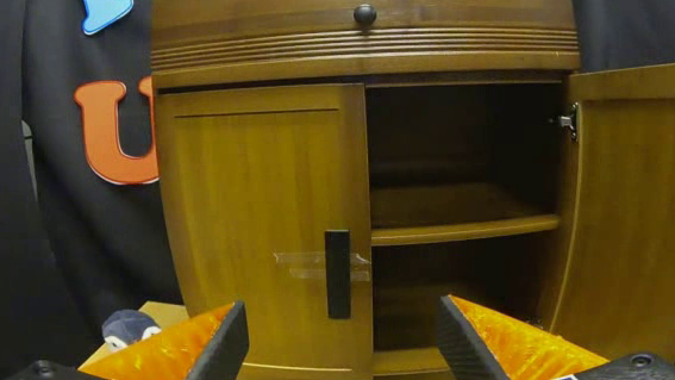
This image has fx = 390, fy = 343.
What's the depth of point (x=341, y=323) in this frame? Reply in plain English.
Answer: 48.0 cm, roughly.
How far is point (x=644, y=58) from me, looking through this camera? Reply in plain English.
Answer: About 76.7 cm.
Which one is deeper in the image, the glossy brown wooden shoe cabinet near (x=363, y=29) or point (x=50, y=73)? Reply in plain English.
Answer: Point (x=50, y=73) is further away.
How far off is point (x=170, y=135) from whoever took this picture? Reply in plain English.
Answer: It's 42.1 cm away.
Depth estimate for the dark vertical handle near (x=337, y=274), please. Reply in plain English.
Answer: 45.3 cm, roughly.
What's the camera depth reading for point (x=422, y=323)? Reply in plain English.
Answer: It's 66.8 cm away.
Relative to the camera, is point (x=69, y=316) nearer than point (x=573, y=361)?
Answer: nope
